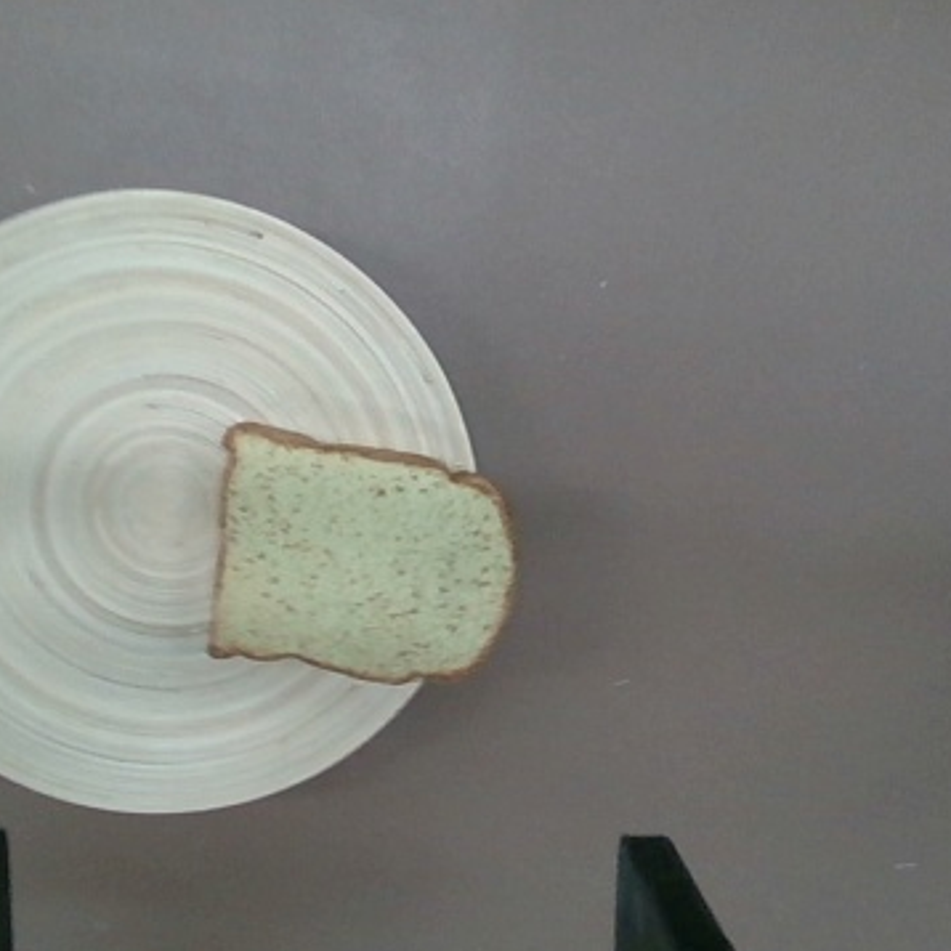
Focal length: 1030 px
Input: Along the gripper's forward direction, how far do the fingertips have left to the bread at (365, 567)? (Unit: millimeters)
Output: 321 millimeters
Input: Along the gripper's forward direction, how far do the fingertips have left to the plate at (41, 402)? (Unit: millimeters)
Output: 331 millimeters
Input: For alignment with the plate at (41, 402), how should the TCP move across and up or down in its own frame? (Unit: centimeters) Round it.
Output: 15 centimeters left; 6 centimeters up
